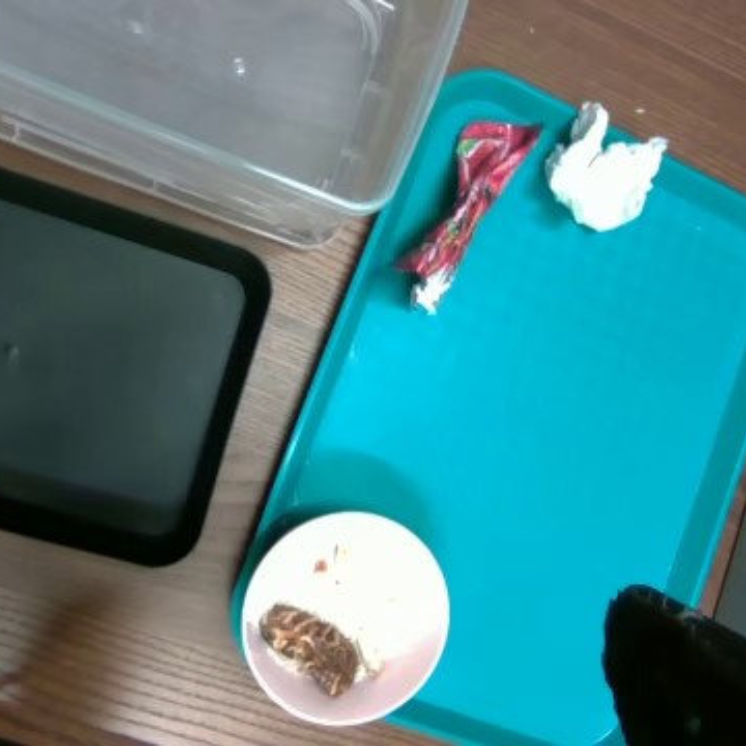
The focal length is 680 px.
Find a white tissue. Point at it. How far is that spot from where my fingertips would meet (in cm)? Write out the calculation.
Where the fingertips would meet: at (280, 613), depth ~ 9.5 cm
White tissue: at (601, 177), depth ~ 42.5 cm
Forward = object depth - fingertip depth = 42.5 - 9.5 = 33.0 cm
Right of the fingertips ~ 20.1 cm
Down from the fingertips ~ -15.9 cm
Straight-line distance = sqrt(forward**2 + right**2 + down**2) = sqrt(33.0**2 + 20.1**2 + (-15.9)**2) = 41.8 cm
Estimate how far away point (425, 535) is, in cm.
43.6
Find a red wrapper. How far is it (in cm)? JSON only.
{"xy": [496, 144], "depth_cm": 42.2}
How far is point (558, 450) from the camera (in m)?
0.452
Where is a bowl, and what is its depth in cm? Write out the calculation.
Position in the image: (349, 568)
Opposite edges: (243, 618), (448, 618)
Apparent size = 448 - 243 = 205 px
True size ~ 12.1 cm
Distance = focal length * true size / apparent size = 680 * 12.1 / 205 = 40.1 cm
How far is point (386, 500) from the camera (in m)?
0.431
